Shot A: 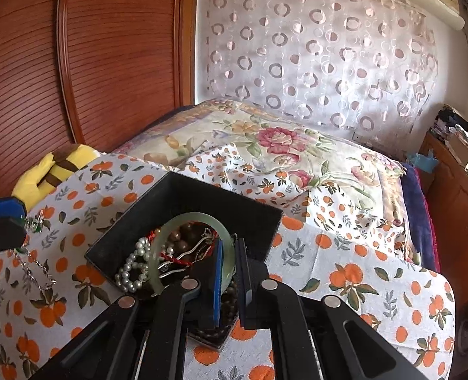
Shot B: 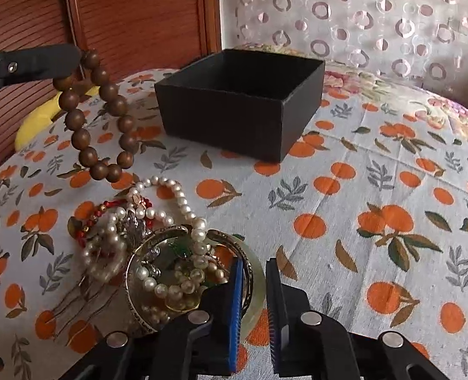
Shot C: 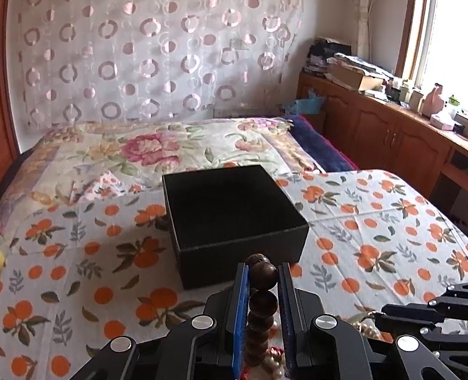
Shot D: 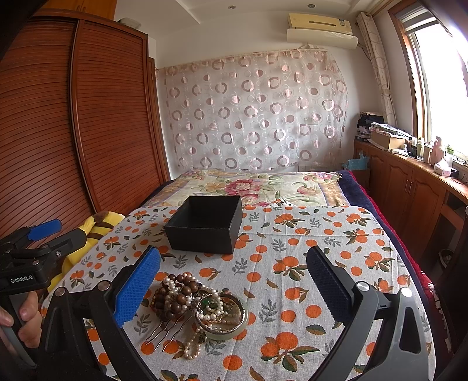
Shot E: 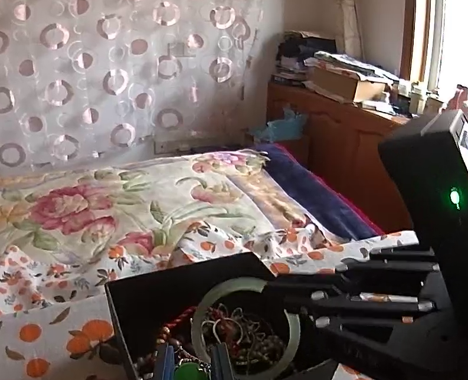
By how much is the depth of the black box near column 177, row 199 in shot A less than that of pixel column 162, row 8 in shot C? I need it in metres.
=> 1.358 meters
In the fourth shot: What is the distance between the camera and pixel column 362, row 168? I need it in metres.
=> about 1.510 meters
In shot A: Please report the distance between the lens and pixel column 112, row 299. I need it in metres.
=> about 0.150 meters
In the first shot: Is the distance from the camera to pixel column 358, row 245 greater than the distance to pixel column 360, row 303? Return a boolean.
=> true
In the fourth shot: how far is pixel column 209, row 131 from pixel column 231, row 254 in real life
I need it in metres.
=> about 2.083 meters
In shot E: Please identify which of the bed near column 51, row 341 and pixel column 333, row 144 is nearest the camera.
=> the bed near column 51, row 341
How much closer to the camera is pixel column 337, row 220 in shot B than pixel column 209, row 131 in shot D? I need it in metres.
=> 1.981 meters
